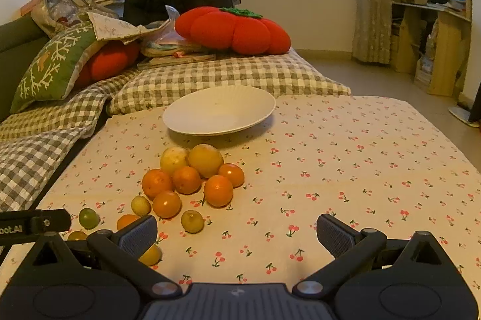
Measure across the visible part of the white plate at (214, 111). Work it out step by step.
Physical size ≈ 21.2 cm
Edges: (162, 118), (275, 103)
Size in the image = √((275 - 162)² + (118 - 103)²) = 114 px
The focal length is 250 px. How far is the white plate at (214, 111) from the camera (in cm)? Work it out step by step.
Distance = focal length × physical size / size in the image = 250 × 21.2 / 114 = 46.5 cm
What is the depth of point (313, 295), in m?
0.053
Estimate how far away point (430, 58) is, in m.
1.349
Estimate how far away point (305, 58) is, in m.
2.303
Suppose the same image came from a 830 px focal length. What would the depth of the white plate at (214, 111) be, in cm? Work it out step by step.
Distance = focal length × physical size / size in the image = 830 × 21.2 / 114 = 154.4 cm
